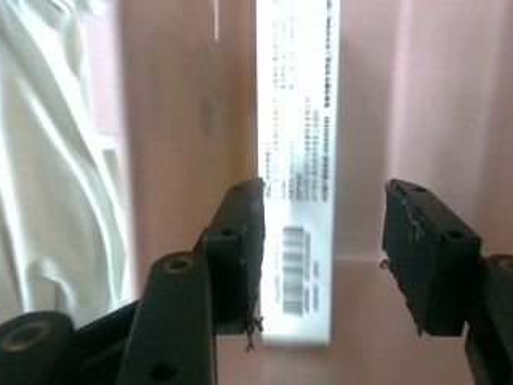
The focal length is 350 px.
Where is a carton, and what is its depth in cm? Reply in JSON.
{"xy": [297, 121], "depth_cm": 12.5}
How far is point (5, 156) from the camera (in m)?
0.21
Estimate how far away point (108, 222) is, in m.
0.26
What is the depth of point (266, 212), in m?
0.12
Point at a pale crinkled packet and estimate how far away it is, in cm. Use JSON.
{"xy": [24, 161], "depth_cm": 21.8}
